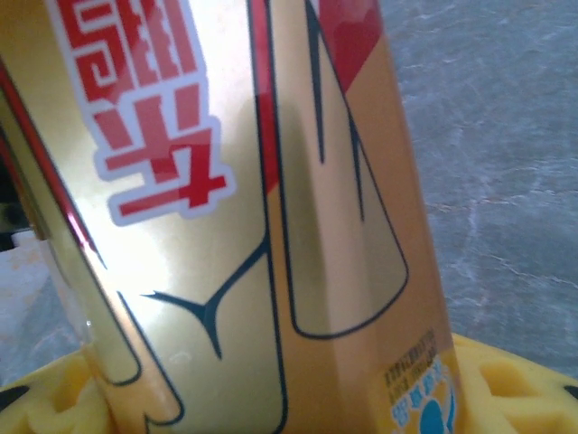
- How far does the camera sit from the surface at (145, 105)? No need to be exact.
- It's about 5cm away.
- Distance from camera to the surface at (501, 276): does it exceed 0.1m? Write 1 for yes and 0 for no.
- 1
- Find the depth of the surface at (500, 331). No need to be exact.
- The camera is 18cm from the surface at (500, 331).
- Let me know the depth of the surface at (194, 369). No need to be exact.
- 5cm or so.
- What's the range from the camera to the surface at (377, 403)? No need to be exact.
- Somewhere near 5cm.
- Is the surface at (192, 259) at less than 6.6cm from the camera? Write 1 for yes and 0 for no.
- 1
